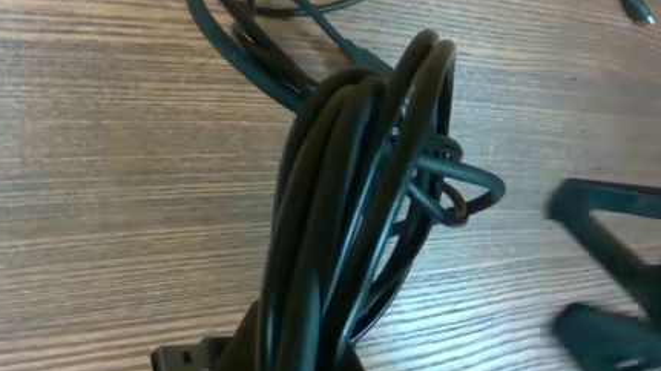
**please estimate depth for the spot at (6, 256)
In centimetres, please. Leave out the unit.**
19.1

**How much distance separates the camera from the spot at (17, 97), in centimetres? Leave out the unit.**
17.7

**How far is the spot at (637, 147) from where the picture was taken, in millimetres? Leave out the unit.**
355

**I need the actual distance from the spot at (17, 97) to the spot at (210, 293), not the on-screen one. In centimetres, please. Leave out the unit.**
12.0

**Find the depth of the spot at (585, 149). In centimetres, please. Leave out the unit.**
33.1

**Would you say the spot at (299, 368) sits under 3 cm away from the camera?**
no

